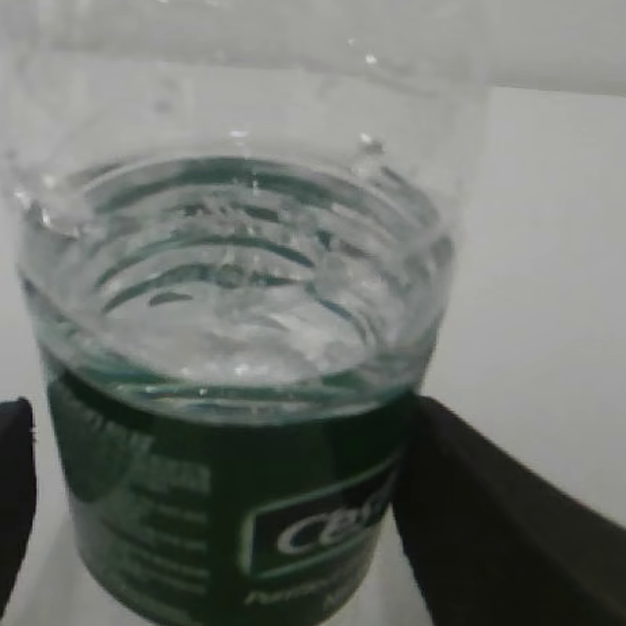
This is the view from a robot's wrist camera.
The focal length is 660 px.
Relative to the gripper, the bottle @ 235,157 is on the right.
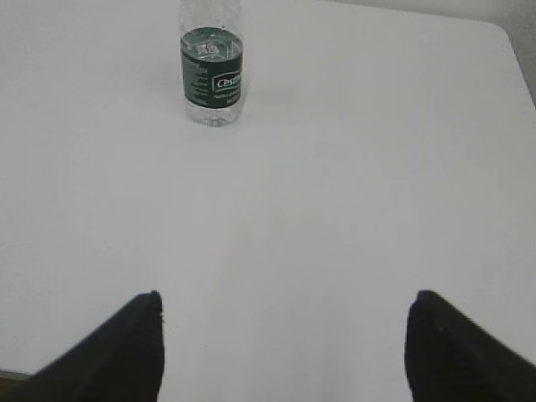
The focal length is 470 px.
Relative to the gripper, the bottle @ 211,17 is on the left.
